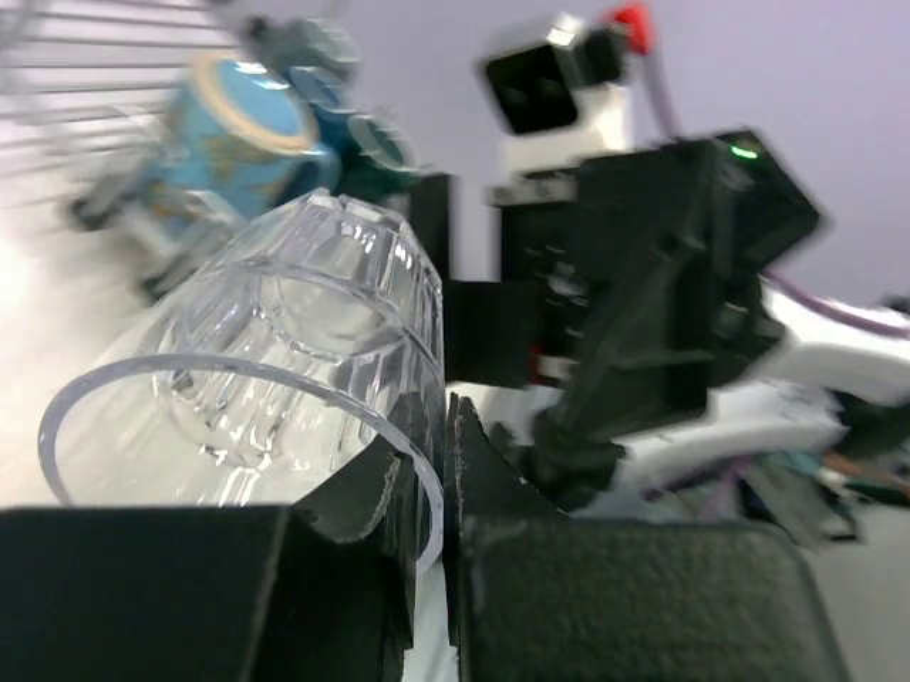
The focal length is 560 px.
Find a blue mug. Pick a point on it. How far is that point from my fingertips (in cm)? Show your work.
Where the fingertips would meet: pixel (433, 437), depth ~ 14.8 cm
Blue mug: pixel (245, 135), depth ~ 32.7 cm
Ahead = object depth - fingertip depth = 32.7 - 14.8 = 17.9 cm
Right of the fingertips ~ -12.1 cm
Down from the fingertips ~ -14.9 cm
Total distance = sqrt(ahead**2 + right**2 + down**2) = sqrt(17.9**2 + (-12.1)**2 + (-14.9)**2) = 26.2 cm
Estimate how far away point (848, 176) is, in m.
0.611
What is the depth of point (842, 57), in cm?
56.5
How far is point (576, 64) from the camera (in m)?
0.225
